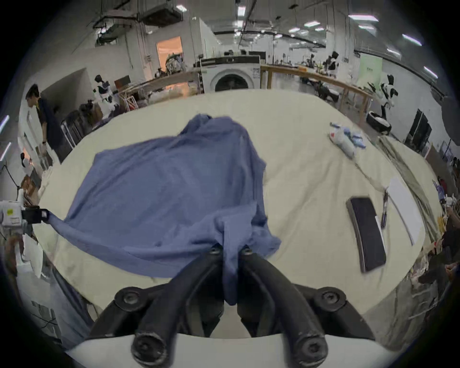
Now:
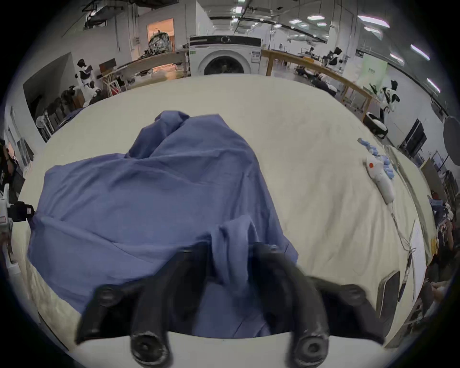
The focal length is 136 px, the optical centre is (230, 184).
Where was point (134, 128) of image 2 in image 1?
[176, 126]
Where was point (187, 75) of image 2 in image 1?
[201, 92]
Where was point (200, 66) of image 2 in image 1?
[211, 84]
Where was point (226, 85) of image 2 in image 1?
[233, 99]
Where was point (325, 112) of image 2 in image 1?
[305, 110]
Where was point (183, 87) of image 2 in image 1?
[202, 101]
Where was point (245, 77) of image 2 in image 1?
[251, 92]
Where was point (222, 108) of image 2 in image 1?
[231, 114]
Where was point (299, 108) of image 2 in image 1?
[284, 110]
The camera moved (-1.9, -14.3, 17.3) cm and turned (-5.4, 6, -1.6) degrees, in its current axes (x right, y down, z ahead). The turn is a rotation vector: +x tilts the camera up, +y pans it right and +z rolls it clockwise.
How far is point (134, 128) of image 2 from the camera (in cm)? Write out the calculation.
Match in image 1: (176, 126)
Lens distortion: too large to triangulate
Depth ≈ 26.9 cm
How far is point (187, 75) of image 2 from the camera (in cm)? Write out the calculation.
Match in image 1: (201, 92)
Lens distortion: too large to triangulate
Depth ≈ 108.5 cm
